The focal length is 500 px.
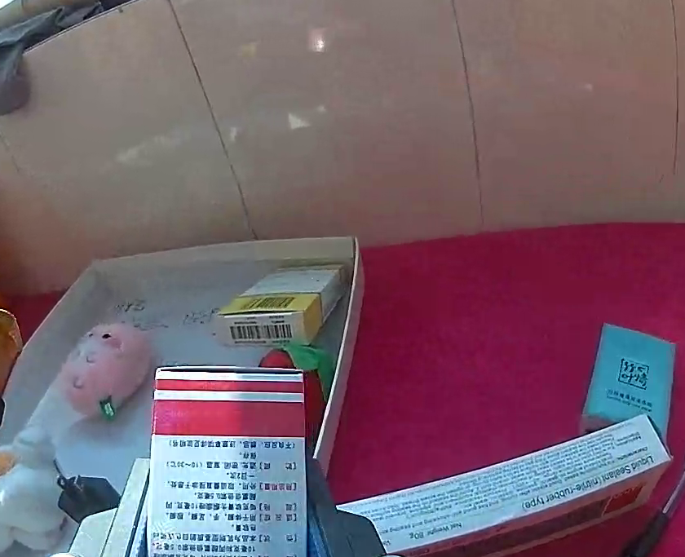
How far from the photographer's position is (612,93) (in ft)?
1.144

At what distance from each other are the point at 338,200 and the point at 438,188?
0.275 feet

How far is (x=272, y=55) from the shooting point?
1.139 feet

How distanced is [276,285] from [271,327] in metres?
0.059

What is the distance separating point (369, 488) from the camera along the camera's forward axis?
0.822 ft

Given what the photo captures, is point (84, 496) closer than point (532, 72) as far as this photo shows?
Yes

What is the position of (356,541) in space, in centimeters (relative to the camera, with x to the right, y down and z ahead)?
(0.5, 4.8, 8.5)

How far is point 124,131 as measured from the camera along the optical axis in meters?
0.378

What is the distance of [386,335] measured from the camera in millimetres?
344

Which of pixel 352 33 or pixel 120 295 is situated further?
pixel 120 295

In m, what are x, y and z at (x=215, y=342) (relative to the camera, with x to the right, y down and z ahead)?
(-0.094, 0.047, 0.362)

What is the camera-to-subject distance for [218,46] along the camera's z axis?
13.46 inches

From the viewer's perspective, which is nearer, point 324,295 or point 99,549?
point 99,549

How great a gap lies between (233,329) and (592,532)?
227mm

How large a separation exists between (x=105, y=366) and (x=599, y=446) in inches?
11.71

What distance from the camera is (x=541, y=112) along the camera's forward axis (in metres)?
0.364

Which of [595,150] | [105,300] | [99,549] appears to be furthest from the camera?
[105,300]

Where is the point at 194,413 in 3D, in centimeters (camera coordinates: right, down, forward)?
(-3.0, 2.7, 9.6)

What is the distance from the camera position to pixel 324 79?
0.359 m

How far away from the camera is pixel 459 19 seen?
32.9 centimetres

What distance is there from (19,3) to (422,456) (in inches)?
18.56

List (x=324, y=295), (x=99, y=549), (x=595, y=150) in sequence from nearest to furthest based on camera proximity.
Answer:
(x=99, y=549) → (x=324, y=295) → (x=595, y=150)

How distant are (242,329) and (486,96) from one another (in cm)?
25.4
